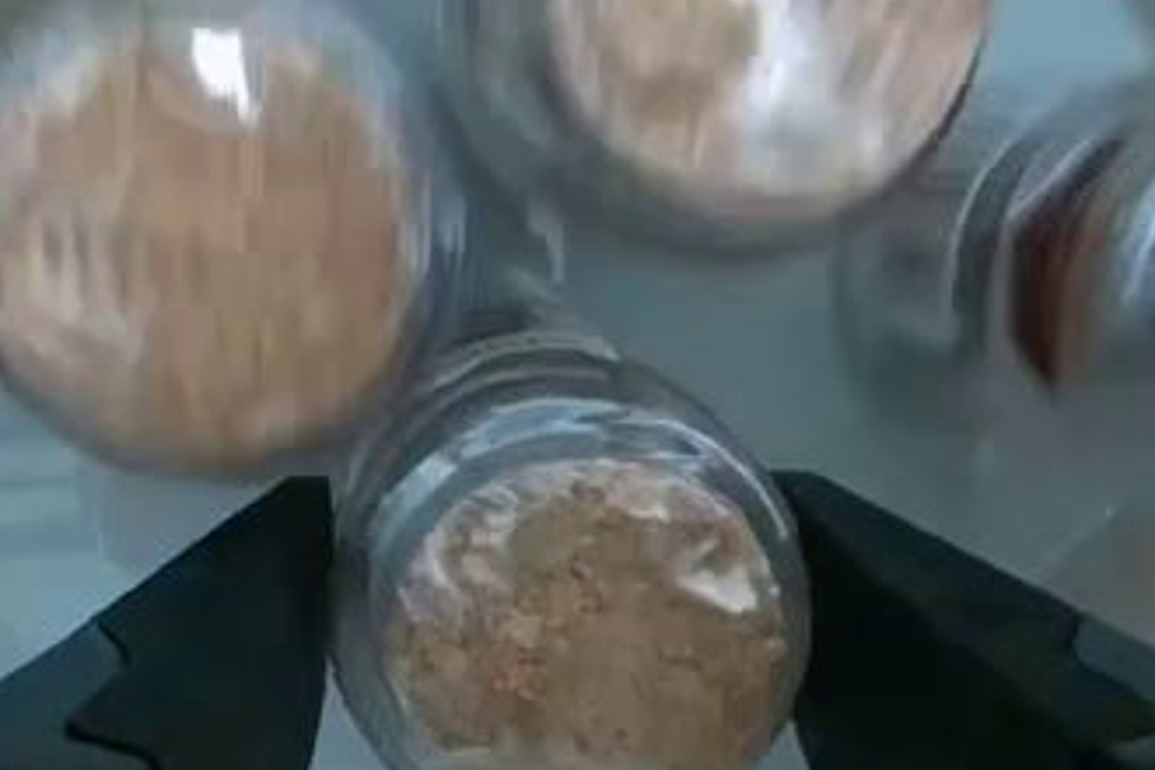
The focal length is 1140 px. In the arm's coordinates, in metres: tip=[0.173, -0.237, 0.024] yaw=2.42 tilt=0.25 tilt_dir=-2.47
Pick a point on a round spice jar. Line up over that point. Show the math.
Round spice jar: pixel (726, 1)
Spot straight below the gripper: (549, 522)
Gap right in the picture ~ 0.007 m
Gap up in the picture ~ 0.043 m
Picture right, in the arm's axes = (cos(yaw), sin(yaw)) = (cos(2.42), sin(2.42)) = (-0.751, 0.661)
Picture up, in the arm's axes = (-sin(yaw), cos(yaw)) = (-0.661, -0.751)
Move = gap right * picture right + gap up * picture up = 0.007 * (-0.751, 0.661) + 0.043 * (-0.661, -0.751) = (-0.034, -0.028) m
Target = tip + move = (0.173, -0.237) + (-0.034, -0.028) = (0.139, -0.265) m
Length of the move = sqrt((-0.034)**2 + (-0.028)**2) = 0.044 m
Lined up to begin with (within 0.02 m)? 0.044 >= 0.02, so no
